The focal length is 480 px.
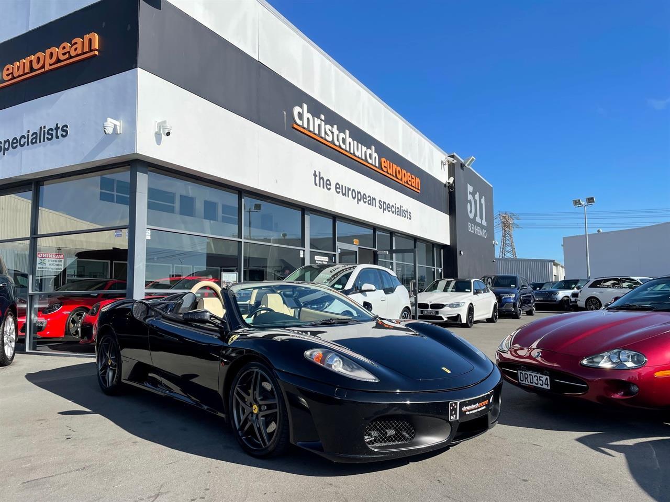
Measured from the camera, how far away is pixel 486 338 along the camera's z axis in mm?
10352

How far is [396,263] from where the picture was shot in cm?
1730

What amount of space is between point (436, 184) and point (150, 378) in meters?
18.2

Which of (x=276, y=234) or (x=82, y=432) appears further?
(x=276, y=234)

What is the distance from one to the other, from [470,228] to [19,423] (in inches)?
892

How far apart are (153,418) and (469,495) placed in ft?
9.39

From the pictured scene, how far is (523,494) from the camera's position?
2.67 metres

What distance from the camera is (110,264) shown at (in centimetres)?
833

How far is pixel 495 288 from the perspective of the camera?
1759 cm

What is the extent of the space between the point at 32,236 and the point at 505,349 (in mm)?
8751

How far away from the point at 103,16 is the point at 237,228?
14.6ft

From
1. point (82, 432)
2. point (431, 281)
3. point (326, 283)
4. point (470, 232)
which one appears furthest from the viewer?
point (470, 232)

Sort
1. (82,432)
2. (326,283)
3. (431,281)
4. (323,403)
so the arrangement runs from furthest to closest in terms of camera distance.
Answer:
(431,281), (326,283), (82,432), (323,403)

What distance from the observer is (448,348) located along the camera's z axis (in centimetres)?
368

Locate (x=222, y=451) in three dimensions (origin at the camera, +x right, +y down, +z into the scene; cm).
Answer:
(-79, 140, 339)

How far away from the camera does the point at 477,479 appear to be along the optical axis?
9.36ft

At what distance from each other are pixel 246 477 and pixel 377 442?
83cm

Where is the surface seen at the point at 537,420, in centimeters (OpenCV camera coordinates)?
(173, 145, 415)

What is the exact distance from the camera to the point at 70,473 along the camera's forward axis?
3.08 metres

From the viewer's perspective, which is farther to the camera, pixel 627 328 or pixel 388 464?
pixel 627 328

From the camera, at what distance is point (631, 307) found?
4.98 meters

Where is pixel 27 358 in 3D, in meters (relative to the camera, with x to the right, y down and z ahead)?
(-5.19, 1.81, 8.17)

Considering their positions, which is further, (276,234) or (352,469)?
(276,234)
